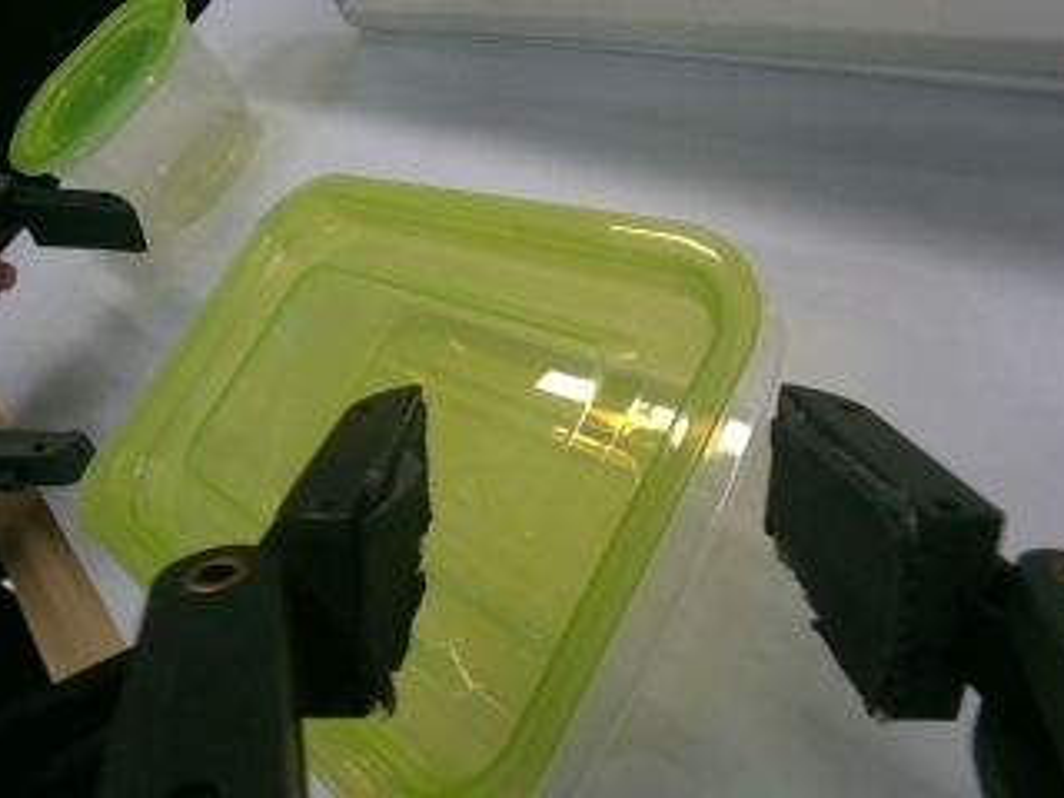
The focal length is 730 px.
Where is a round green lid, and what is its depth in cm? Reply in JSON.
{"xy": [101, 84], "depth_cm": 31.5}
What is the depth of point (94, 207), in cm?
25.9
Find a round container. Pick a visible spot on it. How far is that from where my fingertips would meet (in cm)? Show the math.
Where the fingertips would meet: pixel (594, 440), depth ≈ 11.2 cm
Round container: pixel (141, 124), depth ≈ 29.9 cm
Ahead = object depth − fingertip depth = 29.9 − 11.2 = 18.7 cm
Right of the fingertips ≈ -17.3 cm
Down from the fingertips ≈ -12.0 cm
Straight-line distance = √(ahead² + right² + down²) = √(18.7² + (-17.3)² + (-12.0)²) = 28.2 cm
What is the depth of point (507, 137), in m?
0.249
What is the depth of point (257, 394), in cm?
24.9
